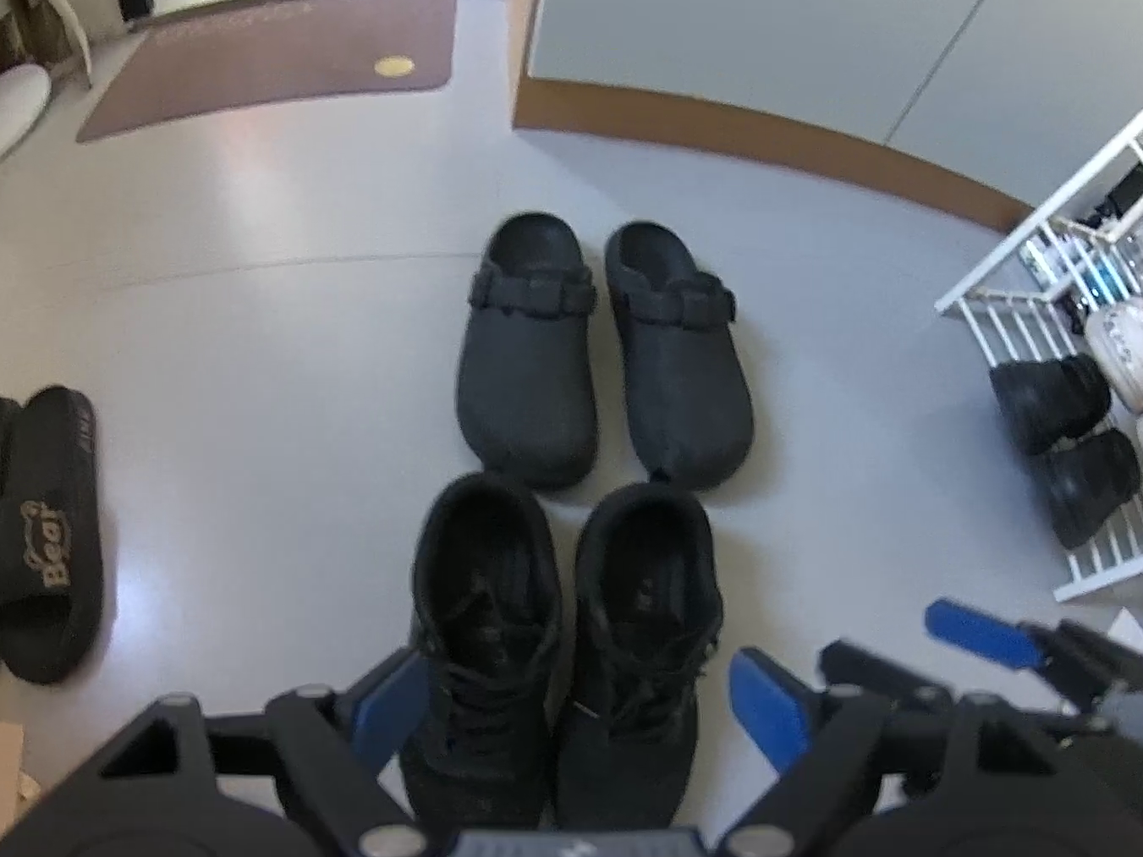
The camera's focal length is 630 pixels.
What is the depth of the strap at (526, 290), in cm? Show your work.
Real span ≈ 10.2 cm
Endpoints: (471, 289), (596, 293)
Span in pixels = √((596 - 471)² + (293 - 289)²) = 125 px
Distance from the camera = focal length · real span / span in pixels = 630 · 10.2 / 125 = 51.4 cm
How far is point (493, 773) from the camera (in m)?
0.37
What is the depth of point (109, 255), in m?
0.52
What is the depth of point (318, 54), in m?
0.68
